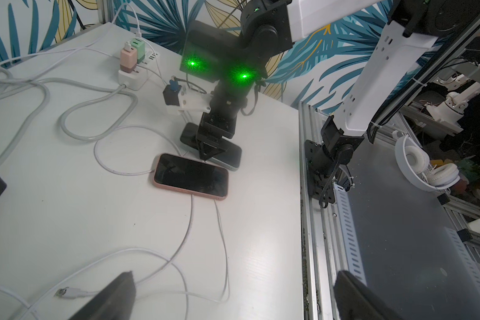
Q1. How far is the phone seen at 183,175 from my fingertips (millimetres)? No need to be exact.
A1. 337

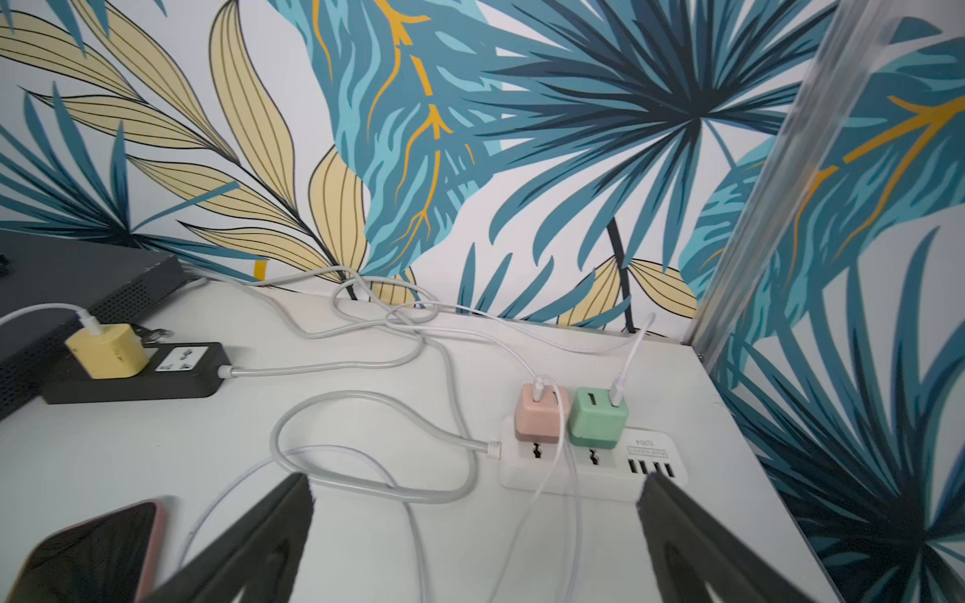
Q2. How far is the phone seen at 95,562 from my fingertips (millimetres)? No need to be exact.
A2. 322

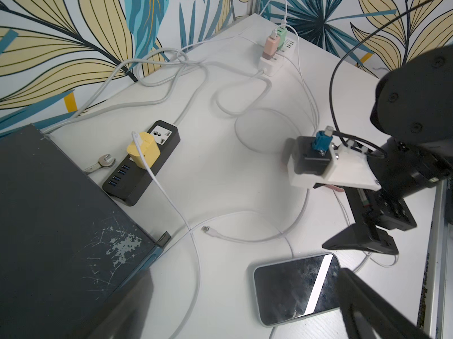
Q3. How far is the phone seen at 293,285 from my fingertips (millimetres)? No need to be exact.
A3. 241

